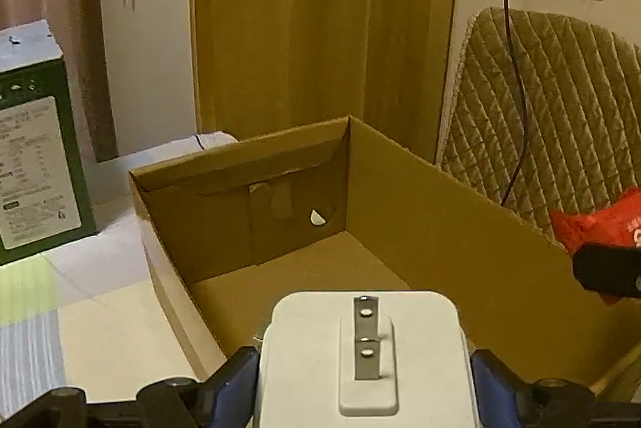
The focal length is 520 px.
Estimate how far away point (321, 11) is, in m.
0.750
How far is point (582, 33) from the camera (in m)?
0.676
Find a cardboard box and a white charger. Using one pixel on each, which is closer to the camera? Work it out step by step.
Cardboard box: at (9, 96), depth ≈ 38.7 cm
White charger: at (365, 399), depth ≈ 12.1 cm
Compare the depths: 12.1 < 38.7
Closer to the camera: white charger
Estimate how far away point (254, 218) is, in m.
0.462
